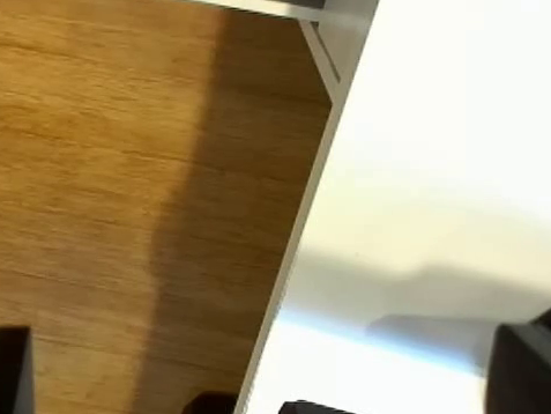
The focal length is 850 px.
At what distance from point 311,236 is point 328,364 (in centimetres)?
12.1

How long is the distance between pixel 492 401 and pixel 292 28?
117.4 centimetres

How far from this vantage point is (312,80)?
134.5 centimetres

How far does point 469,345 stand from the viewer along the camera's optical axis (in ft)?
2.29

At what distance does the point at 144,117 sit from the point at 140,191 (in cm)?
13.1

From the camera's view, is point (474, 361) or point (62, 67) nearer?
point (474, 361)

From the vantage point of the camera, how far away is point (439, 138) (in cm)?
60.8

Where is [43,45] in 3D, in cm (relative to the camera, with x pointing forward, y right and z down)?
(126.9, -35.2, -24.7)

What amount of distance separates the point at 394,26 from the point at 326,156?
98 mm

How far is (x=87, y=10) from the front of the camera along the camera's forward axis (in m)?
1.25

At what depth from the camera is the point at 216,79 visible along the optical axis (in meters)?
1.33

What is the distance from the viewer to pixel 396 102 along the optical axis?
593 millimetres

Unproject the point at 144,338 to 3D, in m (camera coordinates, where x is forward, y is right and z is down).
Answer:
(1.542, -0.239, 0.242)

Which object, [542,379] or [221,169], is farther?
[221,169]

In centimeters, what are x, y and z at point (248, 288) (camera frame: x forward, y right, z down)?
(151.8, -4.9, 14.5)

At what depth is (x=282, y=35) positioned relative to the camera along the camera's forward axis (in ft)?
4.29

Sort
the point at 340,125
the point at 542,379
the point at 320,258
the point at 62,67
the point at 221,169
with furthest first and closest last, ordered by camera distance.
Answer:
the point at 221,169, the point at 62,67, the point at 320,258, the point at 340,125, the point at 542,379

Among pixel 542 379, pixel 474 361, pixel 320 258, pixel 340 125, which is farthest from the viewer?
pixel 474 361

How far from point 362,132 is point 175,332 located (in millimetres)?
1012

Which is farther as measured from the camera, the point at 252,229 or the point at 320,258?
the point at 252,229

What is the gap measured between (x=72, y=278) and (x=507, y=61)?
1033 mm

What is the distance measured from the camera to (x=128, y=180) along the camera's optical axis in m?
1.39

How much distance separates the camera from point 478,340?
695 mm
